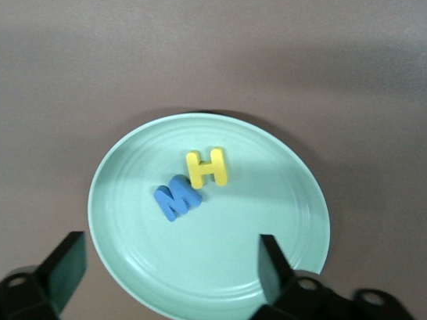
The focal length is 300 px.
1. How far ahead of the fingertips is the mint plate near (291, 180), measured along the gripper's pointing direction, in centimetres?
7.7 cm
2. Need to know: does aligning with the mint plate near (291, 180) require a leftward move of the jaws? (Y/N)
N
